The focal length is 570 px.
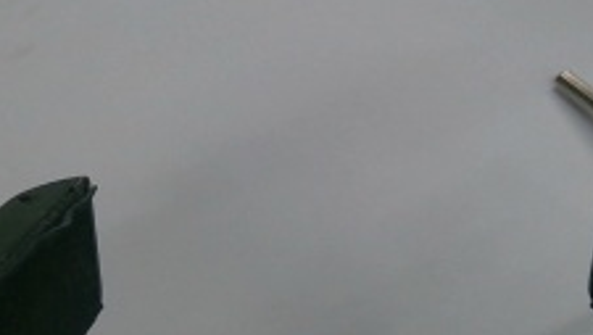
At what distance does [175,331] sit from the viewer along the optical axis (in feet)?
0.52

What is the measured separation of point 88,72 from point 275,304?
12.2 cm

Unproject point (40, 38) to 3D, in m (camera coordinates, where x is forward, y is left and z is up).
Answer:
(0.234, 0.106, 0.053)

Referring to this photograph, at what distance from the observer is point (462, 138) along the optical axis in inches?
7.14

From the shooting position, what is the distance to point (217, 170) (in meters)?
0.19

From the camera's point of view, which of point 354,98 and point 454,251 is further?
point 354,98

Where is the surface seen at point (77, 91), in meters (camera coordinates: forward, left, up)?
(0.214, 0.083, 0.029)

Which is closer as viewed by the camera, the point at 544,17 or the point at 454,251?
the point at 454,251

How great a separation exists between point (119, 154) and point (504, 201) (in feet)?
0.41

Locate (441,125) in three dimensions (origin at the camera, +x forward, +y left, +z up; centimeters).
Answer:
(18.5, -4.6, 1.4)

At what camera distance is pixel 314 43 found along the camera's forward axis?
0.21 meters

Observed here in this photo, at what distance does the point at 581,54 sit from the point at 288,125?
0.10m

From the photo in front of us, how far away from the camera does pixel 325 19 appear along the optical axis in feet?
0.72

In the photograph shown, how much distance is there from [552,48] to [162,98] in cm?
13.7

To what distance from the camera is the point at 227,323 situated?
157mm

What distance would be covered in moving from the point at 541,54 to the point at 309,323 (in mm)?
121

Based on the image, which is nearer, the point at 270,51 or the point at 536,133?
the point at 536,133

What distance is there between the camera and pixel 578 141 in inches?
6.91

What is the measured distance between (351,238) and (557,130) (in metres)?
0.07

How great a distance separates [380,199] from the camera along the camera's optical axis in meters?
0.17

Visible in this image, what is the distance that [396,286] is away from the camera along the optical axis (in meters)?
0.16
